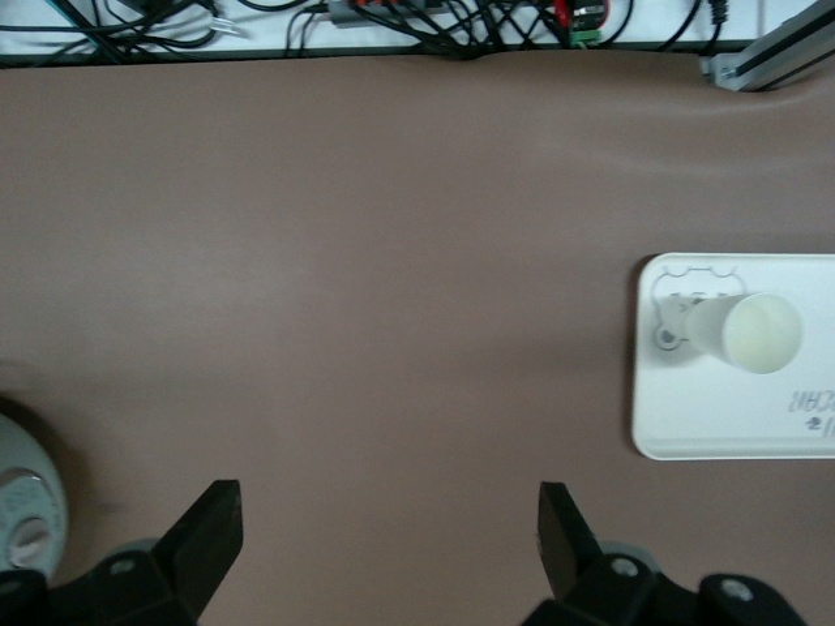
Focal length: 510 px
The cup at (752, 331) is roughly 6.7 centimetres across.
